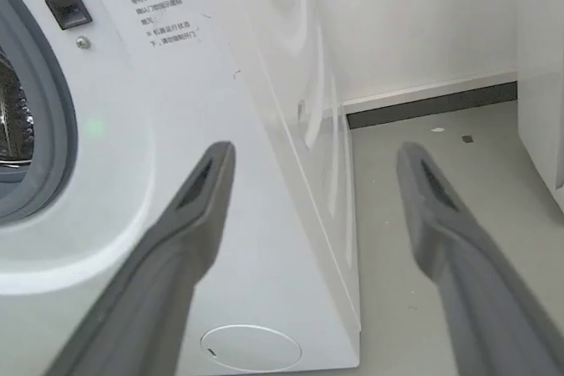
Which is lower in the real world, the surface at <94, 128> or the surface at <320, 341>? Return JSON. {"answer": "surface at <320, 341>"}
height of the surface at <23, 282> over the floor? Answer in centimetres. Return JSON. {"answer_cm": 24.2}
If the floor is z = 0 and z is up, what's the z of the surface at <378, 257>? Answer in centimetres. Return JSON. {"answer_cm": 0.0}
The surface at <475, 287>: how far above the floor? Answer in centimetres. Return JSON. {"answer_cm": 45.5}
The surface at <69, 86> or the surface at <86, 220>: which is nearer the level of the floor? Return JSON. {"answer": "surface at <86, 220>"}
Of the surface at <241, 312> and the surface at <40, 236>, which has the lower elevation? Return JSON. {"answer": "surface at <241, 312>"}
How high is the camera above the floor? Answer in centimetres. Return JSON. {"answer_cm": 52.5}
